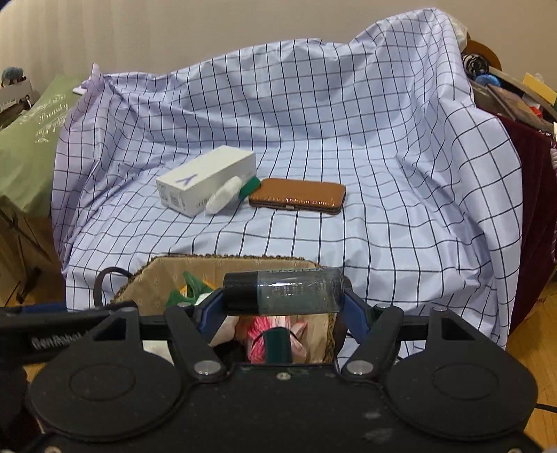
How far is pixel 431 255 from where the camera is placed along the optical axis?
31.4cm

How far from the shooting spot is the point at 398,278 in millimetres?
301

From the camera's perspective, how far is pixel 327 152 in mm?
584

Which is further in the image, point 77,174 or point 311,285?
point 77,174

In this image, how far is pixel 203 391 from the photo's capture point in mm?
48

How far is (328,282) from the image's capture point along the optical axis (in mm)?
126

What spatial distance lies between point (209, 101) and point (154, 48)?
260 millimetres

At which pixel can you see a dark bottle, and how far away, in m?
[284,291], 0.124 m

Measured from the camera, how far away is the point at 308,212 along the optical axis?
0.389 m

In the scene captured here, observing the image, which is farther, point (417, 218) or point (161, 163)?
point (161, 163)

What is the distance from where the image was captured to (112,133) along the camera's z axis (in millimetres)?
511

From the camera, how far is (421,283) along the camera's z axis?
0.296m

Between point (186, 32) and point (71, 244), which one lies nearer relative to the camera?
point (71, 244)

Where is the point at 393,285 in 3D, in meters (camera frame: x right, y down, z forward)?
(0.135, 0.070, 0.300)

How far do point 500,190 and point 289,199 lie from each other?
308mm

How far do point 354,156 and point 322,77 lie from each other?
0.209m

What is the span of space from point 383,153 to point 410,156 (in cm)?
9.6

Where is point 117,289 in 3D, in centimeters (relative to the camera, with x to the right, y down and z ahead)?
(-25.9, 9.4, 33.3)
